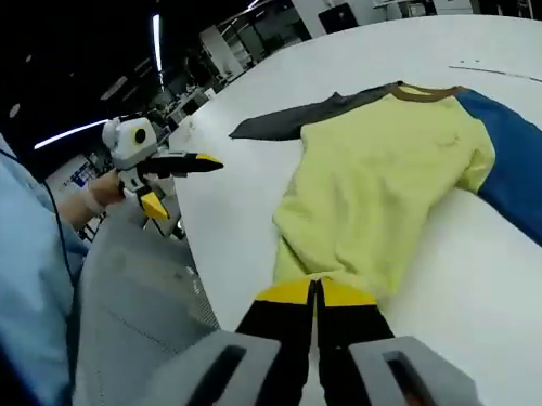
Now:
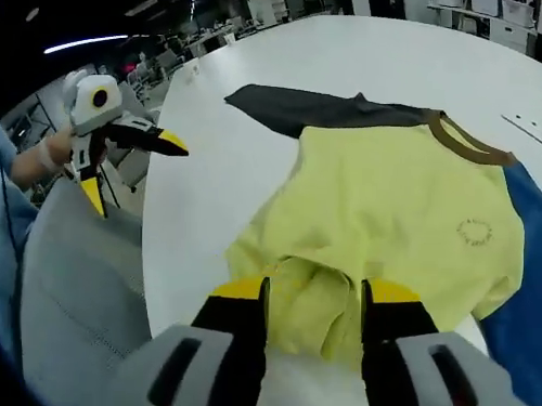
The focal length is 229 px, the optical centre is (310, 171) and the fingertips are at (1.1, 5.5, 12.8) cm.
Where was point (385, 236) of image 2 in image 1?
[382, 163]
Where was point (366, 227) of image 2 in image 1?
[368, 164]
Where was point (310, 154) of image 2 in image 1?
[312, 139]
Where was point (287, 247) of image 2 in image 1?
[315, 194]
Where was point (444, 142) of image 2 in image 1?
[406, 98]
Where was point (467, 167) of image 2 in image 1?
[428, 106]
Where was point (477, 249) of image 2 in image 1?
[450, 147]
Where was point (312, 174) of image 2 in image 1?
[318, 150]
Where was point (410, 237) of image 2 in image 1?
[399, 157]
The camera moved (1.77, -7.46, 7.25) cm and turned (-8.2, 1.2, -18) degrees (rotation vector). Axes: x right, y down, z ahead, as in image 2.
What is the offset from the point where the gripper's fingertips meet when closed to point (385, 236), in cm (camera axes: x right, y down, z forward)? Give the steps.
Same point in image 1: (382, 163)
Lens distortion: small
Corrected for the turn = (382, 163) rotated by (8.2, -1.2, 18) degrees = (381, 153)
Shift in y = 153 - 236 = -83 px
Pixels from centre = 153 - 171 = -18 px
Depth = (focal length × move down - pixels from centre × move ahead) / shift = (229 × (-7.46) - (-18) × 7.25) / (-83) = (-1708.34 - (-130.5)) / (-83) = -1577.84 / (-83) = 19.0 cm
Right of the camera ≈ 6.6 cm
Down from the camera ≈ 5.8 cm
Offset = (right, down, depth) - fingertips = (6.6, 5.8, 19.0) - (1.1, 5.5, 12.8) = (5.5, 0.3, 6.2) cm
Is that point where the fingertips would close? no
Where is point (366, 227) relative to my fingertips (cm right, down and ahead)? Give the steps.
Same point in image 1: (368, 164)
Lens distortion: small
Corrected for the turn = (368, 164) rotated by (8.2, -1.2, 18) degrees = (368, 149)
Shift in y = 149 - 227 = -78 px
Pixels from centre = 149 - 171 = -22 px
Depth = (focal length × move down - pixels from centre × move ahead) / shift = (229 × (-7.46) - (-22) × 7.25) / (-78) = (-1708.34 - (-159.5)) / (-78) = -1548.84 / (-78) = 19.9 cm
Right of the camera ≈ 5.1 cm
Down from the camera ≈ 5.2 cm
Offset = (right, down, depth) - fingertips = (5.1, 5.2, 19.9) - (1.1, 5.5, 12.8) = (4.0, -0.3, 7.1) cm
Is that point where the fingertips would close? no
